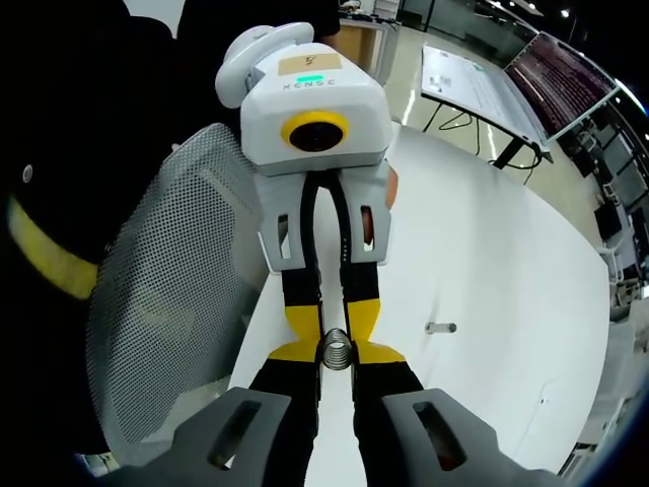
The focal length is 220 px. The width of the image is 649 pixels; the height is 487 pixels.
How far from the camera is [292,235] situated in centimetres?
12.7

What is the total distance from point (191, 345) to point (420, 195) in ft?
1.298

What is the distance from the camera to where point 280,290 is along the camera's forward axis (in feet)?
0.877

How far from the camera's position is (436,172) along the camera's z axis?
34.5 centimetres

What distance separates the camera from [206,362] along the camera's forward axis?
0.224 metres

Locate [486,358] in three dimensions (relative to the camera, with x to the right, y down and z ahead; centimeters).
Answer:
(23.4, 16.9, 23.2)

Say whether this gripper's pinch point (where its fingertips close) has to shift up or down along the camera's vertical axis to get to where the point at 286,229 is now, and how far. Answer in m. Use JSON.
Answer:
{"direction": "up", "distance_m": 0.073}

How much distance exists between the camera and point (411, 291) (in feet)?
0.885

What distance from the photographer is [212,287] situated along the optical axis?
8.70 inches

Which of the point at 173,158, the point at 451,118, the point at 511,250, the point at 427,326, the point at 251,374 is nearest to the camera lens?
the point at 173,158

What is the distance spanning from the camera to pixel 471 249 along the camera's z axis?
0.965 feet

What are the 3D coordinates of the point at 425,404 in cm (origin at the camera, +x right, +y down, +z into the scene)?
(2.9, 5.0, 5.0)

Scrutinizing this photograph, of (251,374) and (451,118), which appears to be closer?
(251,374)

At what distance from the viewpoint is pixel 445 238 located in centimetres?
29.9

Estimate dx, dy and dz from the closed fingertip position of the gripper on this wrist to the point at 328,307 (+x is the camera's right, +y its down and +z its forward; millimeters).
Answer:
(-10, 14, 136)

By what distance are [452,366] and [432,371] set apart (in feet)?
0.111

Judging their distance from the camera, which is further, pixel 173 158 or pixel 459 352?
pixel 459 352

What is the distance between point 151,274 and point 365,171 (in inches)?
8.25

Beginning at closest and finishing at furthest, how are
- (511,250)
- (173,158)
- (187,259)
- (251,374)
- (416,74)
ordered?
(173,158) < (187,259) < (251,374) < (511,250) < (416,74)

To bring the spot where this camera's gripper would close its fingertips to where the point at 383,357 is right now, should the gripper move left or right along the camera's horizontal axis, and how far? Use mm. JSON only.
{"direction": "right", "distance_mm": 19}

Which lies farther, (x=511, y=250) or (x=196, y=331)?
(x=511, y=250)

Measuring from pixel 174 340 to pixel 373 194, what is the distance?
9.81 inches

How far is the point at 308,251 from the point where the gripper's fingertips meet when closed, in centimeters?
6.2

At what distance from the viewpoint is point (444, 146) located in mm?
375

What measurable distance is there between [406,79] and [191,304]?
9.649 ft

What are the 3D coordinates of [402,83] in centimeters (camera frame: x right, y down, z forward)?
(81.1, -191.1, 186.9)

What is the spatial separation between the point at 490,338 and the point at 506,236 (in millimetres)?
190
